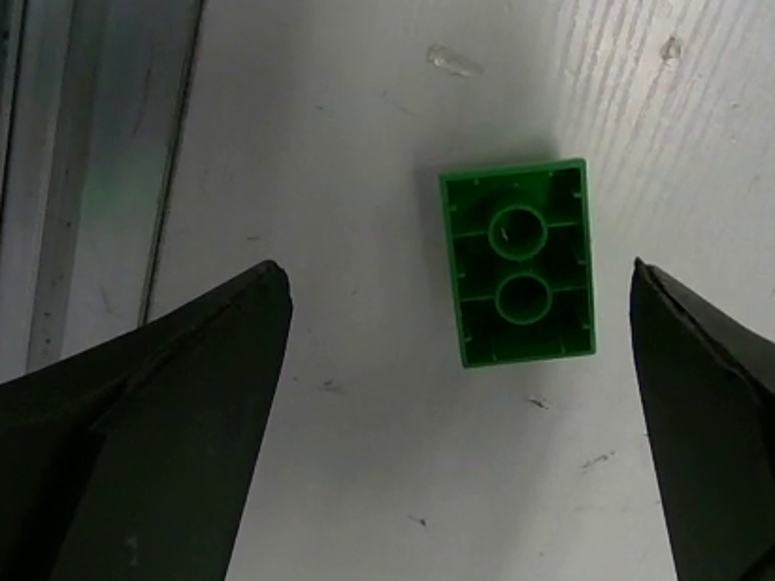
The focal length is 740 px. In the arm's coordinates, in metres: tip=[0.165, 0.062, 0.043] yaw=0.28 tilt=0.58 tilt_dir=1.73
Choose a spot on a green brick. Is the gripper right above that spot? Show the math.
Green brick: at (519, 217)
Spot straight below the gripper: (455, 245)
Error right in the image ≈ 0.015 m
Error up in the image ≈ 0.004 m
Image right, in the arm's axes = (cos(yaw), sin(yaw)) = (cos(0.28), sin(0.28)) = (0.961, 0.276)
Image up, in the arm's axes = (-sin(yaw), cos(yaw)) = (-0.276, 0.961)
Move = error right × image right + error up × image up = 0.015 × (0.961, 0.276) + 0.004 × (-0.276, 0.961) = (0.013, 0.008) m
New position = tip + move = (0.165, 0.062) + (0.013, 0.008) = (0.178, 0.070) m
Distance to move = √(0.013² + 0.008²) = 0.015 m
Lined up (within 0.02 m)? 0.015 < 0.02, so yes
